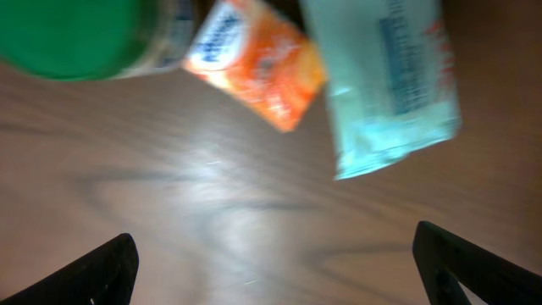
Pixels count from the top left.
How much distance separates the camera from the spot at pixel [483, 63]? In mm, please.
170 mm from the camera.
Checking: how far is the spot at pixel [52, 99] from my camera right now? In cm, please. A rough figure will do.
About 19 cm.
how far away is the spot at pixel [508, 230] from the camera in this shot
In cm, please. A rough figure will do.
It's 21 cm away.
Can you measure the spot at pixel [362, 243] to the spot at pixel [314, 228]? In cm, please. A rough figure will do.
Roughly 4 cm in a straight line.
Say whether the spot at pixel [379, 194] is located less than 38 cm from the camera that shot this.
yes
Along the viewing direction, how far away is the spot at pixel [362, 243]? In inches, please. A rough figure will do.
Close to 9 in.
